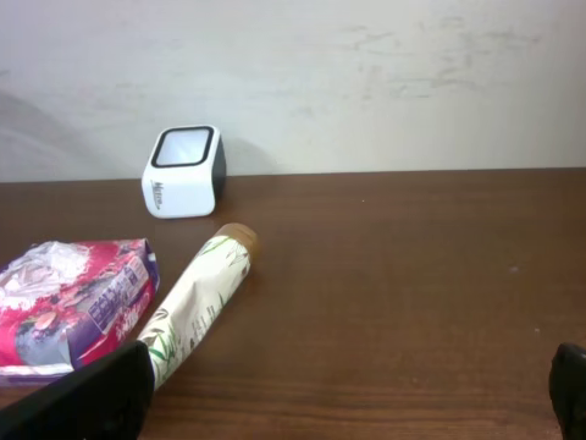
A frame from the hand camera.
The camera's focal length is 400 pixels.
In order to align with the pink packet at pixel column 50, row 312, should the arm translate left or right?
Left, as far as I can tell.
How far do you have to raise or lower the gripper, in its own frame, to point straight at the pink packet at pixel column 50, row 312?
The gripper should go 107 millimeters down.
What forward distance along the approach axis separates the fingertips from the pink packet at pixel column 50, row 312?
Close to 156 millimeters.
